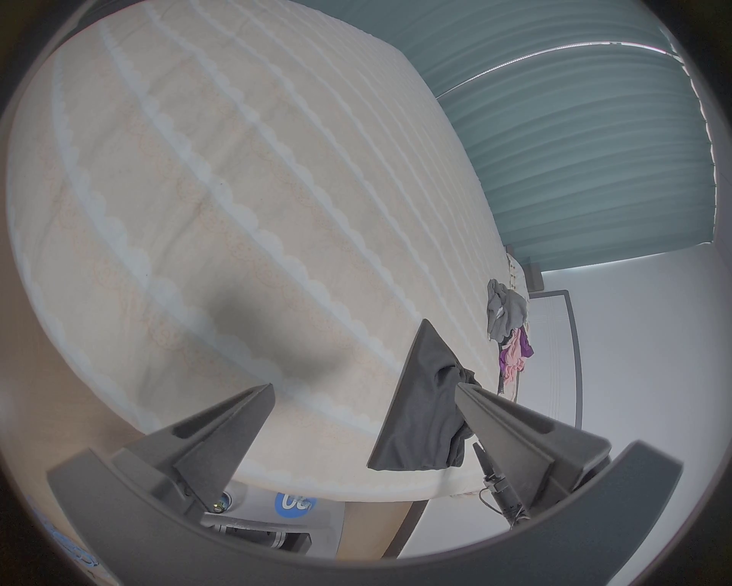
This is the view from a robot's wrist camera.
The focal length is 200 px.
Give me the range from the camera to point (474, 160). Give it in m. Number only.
1.162
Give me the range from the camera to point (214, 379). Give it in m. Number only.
0.102
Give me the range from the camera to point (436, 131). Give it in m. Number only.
0.535
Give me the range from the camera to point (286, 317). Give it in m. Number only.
0.146
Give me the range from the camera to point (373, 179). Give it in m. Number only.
0.242
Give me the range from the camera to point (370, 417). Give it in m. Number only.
0.190
